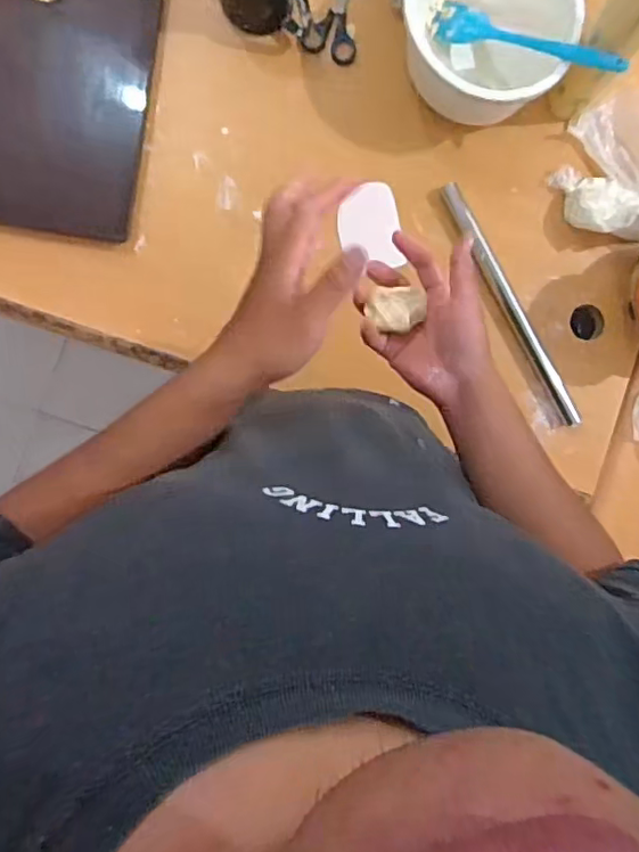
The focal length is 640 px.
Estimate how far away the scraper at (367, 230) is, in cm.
82.5
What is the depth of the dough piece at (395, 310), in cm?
56.4
